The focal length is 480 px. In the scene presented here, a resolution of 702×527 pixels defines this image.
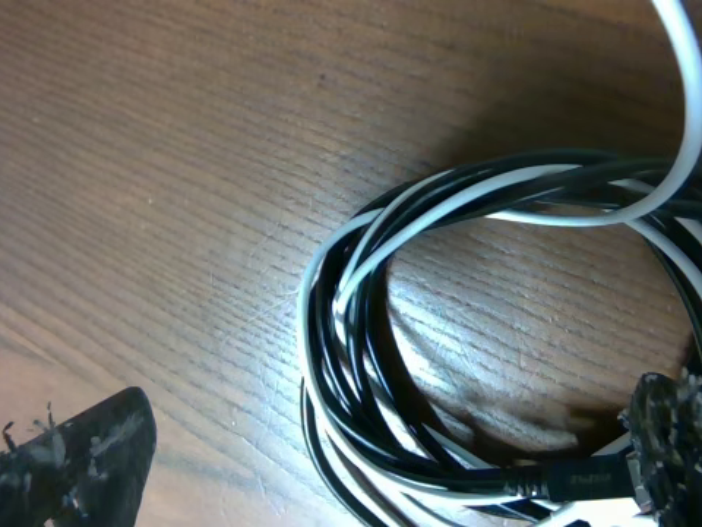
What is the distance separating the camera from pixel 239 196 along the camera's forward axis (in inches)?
6.23

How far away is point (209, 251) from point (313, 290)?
0.048 meters

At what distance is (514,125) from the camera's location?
0.406ft

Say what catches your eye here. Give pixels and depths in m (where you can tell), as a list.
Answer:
- white cord [689, 101]
- coil [544, 365]: 0.134 m

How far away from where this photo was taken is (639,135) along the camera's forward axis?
114mm

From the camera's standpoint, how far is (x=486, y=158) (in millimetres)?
128

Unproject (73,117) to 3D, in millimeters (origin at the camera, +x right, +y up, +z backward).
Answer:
(-100, 53, -176)

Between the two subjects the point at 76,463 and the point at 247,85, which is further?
the point at 247,85

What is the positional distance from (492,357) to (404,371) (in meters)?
0.028

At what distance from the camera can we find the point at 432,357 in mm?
146

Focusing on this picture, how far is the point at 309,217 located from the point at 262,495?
0.109 m

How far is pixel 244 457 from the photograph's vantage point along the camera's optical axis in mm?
182

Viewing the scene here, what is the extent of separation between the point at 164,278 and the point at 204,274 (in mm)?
18

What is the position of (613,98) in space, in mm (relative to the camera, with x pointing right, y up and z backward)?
(66, 41, -114)

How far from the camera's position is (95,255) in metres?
0.186

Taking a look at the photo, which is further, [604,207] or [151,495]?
[151,495]

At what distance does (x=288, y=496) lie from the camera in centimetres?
17.8

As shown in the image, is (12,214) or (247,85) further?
(12,214)
